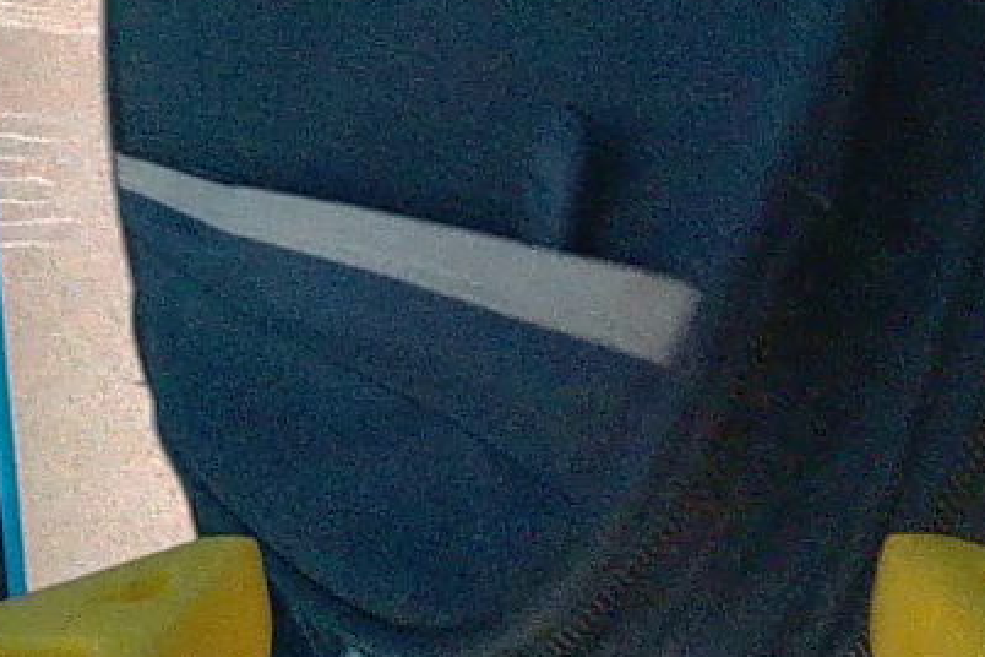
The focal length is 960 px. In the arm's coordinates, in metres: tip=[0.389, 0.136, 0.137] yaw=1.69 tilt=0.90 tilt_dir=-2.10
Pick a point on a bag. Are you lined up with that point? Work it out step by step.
Bag: at (675, 118)
Where the gripper would land if lowered vertically: (840, 490)
Offset right in the image ≈ -0.020 m
Offset up in the image ≈ 0.052 m
Image right, in the arm's axes = (cos(yaw), sin(yaw)) = (cos(1.69), sin(1.69)) = (-0.119, 0.993)
Image up, in the arm's axes = (-sin(yaw), cos(yaw)) = (-0.993, -0.119)
Move = offset right * image right + offset up * image up = -0.020 * (-0.119, 0.993) + 0.052 * (-0.993, -0.119) = (-0.049, -0.026) m
New position = tip + move = (0.389, 0.136) + (-0.049, -0.026) = (0.340, 0.110) m
Distance to move = sqrt((-0.049)^2 + (-0.026)^2) = 0.055 m
Lined up (within 0.02 m)? 0.055 >= 0.02, so no
